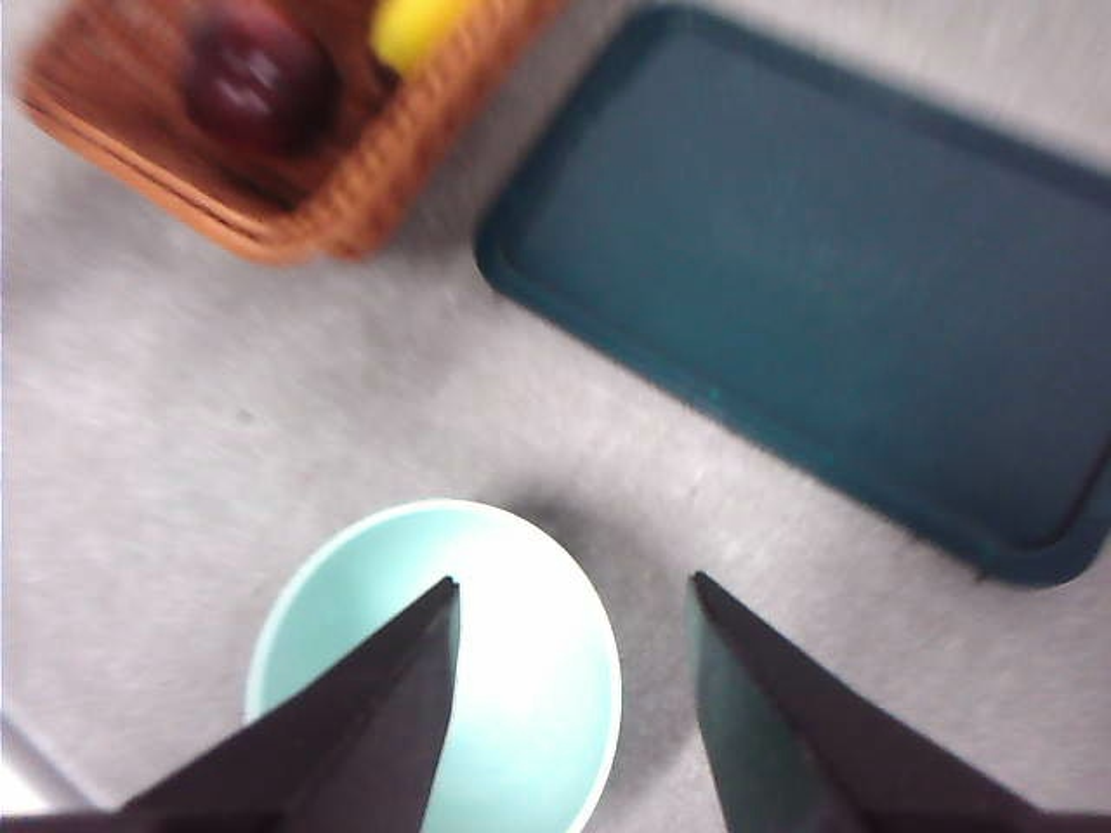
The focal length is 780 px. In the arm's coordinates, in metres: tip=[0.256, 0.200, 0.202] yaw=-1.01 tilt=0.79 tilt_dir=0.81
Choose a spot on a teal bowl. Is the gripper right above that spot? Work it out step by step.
Teal bowl: at (530, 745)
Where the gripper would land: (679, 677)
Offset right in the picture ≈ -0.053 m
Offset up in the picture ≈ -0.023 m
Picture right, in the arm's axes = (cos(yaw), sin(yaw)) = (cos(-1.01), sin(-1.01)) = (0.532, -0.847)
Picture up, in the arm's axes = (-sin(yaw), cos(yaw)) = (0.847, 0.532)
Move = offset right · picture right + offset up · picture up = -0.053 · (0.532, -0.847) + (-0.023) · (0.847, 0.532) = (-0.048, 0.033) m
New position = tip + move = (0.256, 0.200) + (-0.048, 0.033) = (0.208, 0.233) m
Distance to move = √((-0.048)² + 0.033²) = 0.058 m
Lined up (within 0.02 m)? 0.058 ≥ 0.02, so no
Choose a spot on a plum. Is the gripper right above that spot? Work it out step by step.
Plum: at (261, 73)
Where the gripper would land: (679, 677)
Offset right in the picture ≈ -0.154 m
Offset up in the picture ≈ 0.232 m
Picture right, in the arm's axes = (cos(yaw), sin(yaw)) = (cos(-1.01), sin(-1.01)) = (0.532, -0.847)
Picture up, in the arm's axes = (-sin(yaw), cos(yaw)) = (0.847, 0.532)
Move = offset right · picture right + offset up · picture up = -0.154 · (0.532, -0.847) + 0.232 · (0.847, 0.532) = (0.115, 0.254) m
New position = tip + move = (0.256, 0.200) + (0.115, 0.254) = (0.371, 0.454) m
Distance to move = √(0.115² + 0.254²) = 0.279 m
Lined up (within 0.02 m)? 0.279 ≥ 0.02, so no
